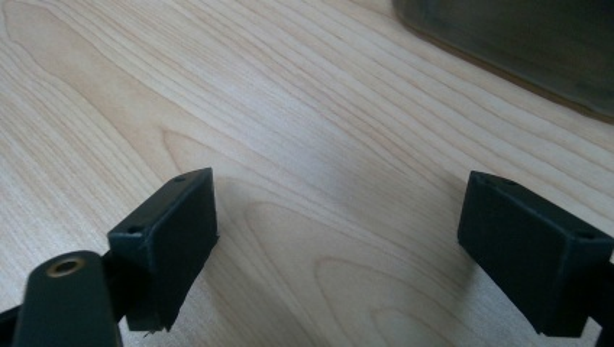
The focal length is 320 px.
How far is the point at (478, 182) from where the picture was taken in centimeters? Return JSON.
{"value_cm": 8.2}
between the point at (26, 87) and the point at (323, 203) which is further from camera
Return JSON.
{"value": "point at (26, 87)"}
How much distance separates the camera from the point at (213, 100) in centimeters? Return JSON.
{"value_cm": 12.8}
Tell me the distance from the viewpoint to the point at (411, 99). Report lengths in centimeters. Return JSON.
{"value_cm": 12.8}
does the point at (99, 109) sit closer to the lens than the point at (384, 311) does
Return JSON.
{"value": false}
